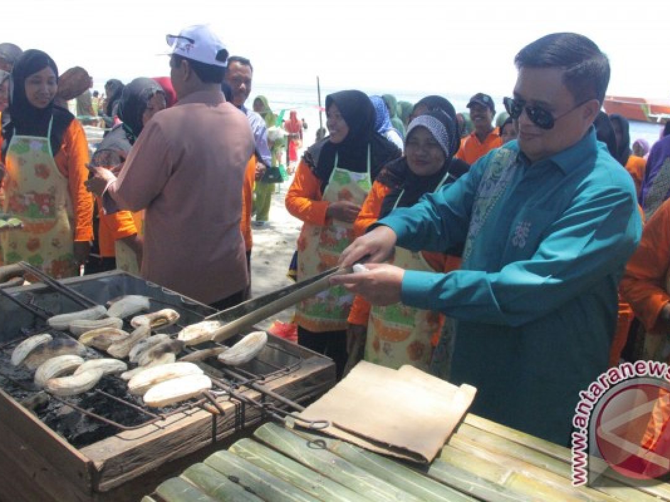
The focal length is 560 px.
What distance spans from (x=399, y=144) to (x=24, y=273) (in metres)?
2.75

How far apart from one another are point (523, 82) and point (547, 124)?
0.56ft

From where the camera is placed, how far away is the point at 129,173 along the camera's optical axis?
2.80 m

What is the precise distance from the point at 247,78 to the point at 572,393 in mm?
4515

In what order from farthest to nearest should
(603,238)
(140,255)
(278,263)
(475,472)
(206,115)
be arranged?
(278,263), (140,255), (206,115), (603,238), (475,472)

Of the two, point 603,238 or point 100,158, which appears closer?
point 603,238

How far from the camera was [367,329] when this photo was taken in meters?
3.49

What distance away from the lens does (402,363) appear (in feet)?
10.5

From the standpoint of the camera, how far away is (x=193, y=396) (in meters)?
1.75

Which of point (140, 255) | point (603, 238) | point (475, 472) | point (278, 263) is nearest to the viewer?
point (475, 472)

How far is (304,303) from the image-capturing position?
3.99 meters

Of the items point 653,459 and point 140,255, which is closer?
point 653,459

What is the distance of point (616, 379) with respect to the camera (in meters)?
1.63

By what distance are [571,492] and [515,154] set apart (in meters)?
1.33

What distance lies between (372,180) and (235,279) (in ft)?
4.23

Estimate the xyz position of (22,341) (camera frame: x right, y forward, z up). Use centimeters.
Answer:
(-128, 230, -37)

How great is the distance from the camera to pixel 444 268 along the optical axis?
312cm

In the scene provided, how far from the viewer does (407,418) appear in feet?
5.16

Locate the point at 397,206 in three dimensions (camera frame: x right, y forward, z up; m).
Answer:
(0.38, 3.35, 0.27)

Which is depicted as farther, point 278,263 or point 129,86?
point 278,263

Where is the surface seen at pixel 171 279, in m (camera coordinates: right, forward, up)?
(-0.90, 3.08, -0.16)

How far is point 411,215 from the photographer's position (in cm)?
241

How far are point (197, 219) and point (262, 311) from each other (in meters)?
1.13
